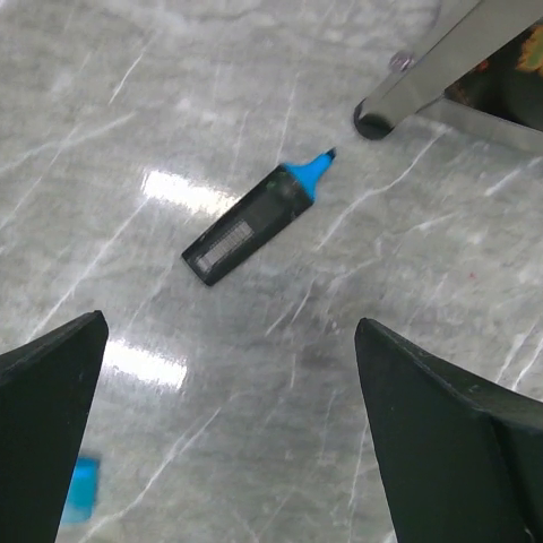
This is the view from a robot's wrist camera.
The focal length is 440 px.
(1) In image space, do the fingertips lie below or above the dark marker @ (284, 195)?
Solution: below
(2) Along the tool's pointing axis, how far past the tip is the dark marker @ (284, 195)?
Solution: 9.9 centimeters
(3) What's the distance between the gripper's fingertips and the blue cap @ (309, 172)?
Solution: 11.8 centimeters
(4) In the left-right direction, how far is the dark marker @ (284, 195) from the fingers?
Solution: right: 2.3 centimeters
